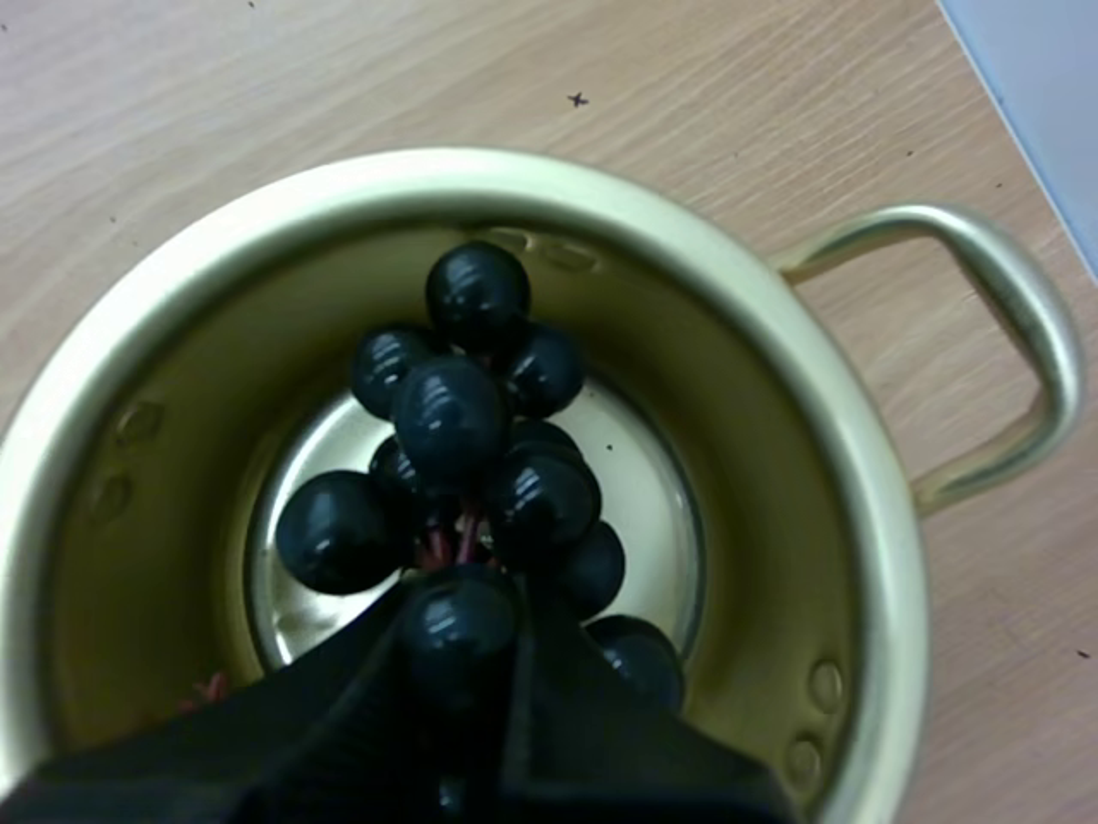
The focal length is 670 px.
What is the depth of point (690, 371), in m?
0.145
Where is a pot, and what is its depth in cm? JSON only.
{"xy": [103, 565], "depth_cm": 12.7}
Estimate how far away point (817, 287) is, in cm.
18.9
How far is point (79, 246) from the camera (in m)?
0.180
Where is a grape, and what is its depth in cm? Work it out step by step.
Position in the image: (470, 464)
Edges: (450, 359), (450, 484)
Apparent span = 484 − 359 = 125 px
True span ≈ 2.0 cm
Distance = focal length × true span / apparent span = 670 × 2.0 / 125 = 10.7 cm
